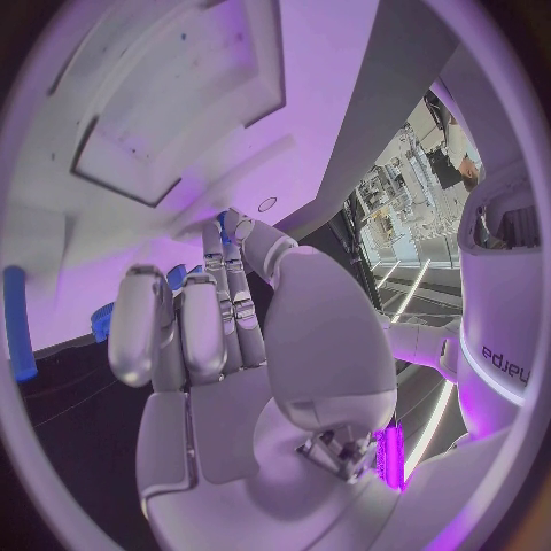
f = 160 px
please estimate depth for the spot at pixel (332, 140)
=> 11.8 centimeters
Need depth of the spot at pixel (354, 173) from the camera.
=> 23.8 centimeters
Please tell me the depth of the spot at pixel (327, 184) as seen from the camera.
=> 22.3 centimeters
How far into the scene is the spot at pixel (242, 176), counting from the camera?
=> 10.1 centimeters
